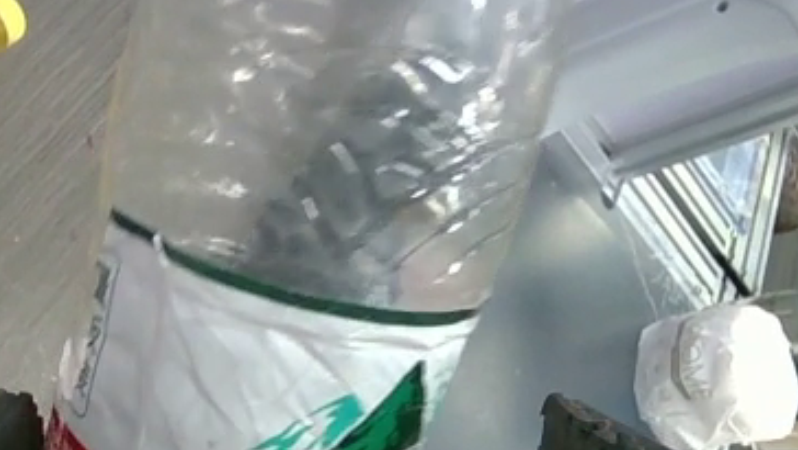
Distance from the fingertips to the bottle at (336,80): 7cm.
